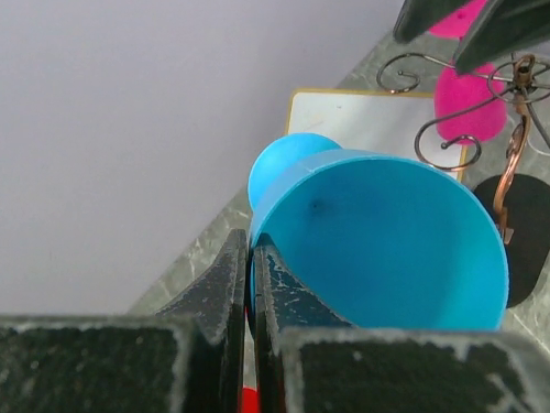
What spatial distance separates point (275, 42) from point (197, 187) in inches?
11.70

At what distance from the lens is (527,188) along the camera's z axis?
650 millimetres

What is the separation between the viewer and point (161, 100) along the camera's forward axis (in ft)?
2.14

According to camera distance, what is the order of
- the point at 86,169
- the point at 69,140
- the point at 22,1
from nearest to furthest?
the point at 22,1 < the point at 69,140 < the point at 86,169

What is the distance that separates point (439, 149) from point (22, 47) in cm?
57.7

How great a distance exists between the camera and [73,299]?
2.314ft

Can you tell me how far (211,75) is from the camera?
69.6 cm

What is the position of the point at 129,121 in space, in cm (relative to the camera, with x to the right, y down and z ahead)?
(-21.8, -12.7, 63.1)

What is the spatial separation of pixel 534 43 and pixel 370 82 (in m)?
0.68

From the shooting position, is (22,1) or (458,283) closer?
(458,283)

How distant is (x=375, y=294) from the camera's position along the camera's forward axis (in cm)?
17.8

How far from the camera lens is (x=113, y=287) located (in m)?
0.76

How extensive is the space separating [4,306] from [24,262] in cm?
7.6

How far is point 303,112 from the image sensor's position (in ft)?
2.47

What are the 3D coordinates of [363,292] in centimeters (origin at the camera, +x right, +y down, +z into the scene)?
(3.6, 3.5, 18.0)

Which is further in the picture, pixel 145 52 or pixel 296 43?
pixel 296 43

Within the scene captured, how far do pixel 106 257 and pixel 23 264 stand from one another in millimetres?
130

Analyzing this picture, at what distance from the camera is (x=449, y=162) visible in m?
0.64

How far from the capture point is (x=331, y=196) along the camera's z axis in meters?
0.19

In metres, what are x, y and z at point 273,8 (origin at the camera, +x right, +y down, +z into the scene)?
(-0.003, -0.338, 0.721)

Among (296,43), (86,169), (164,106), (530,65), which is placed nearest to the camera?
(530,65)

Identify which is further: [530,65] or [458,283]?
[530,65]

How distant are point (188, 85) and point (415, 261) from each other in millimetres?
579
